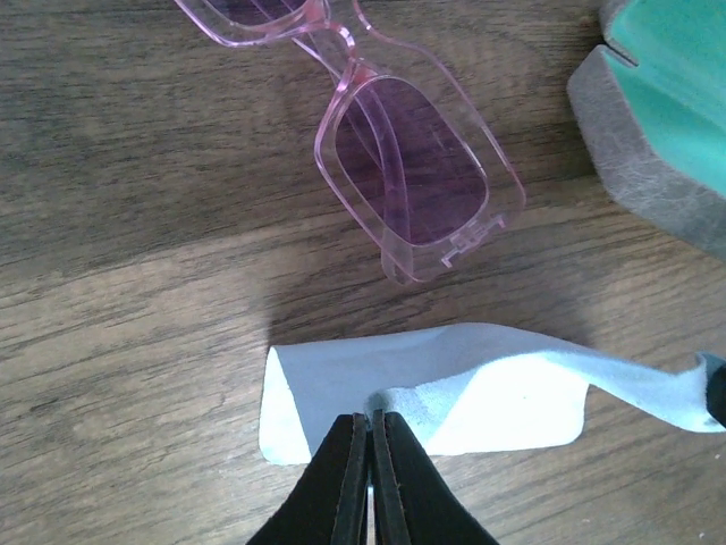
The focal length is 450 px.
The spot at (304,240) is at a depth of 14.9 centimeters.
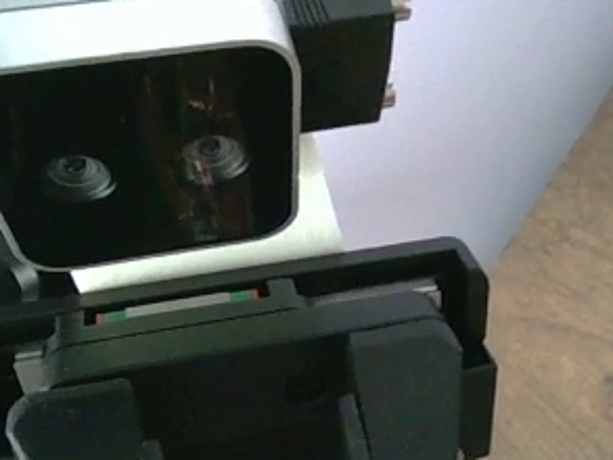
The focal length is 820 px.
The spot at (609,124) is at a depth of 68.2 centimeters.
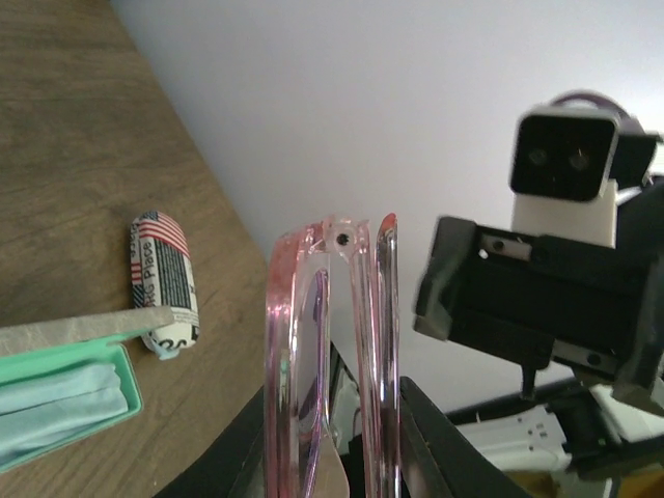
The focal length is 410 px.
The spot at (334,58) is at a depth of 65.3 centimeters.
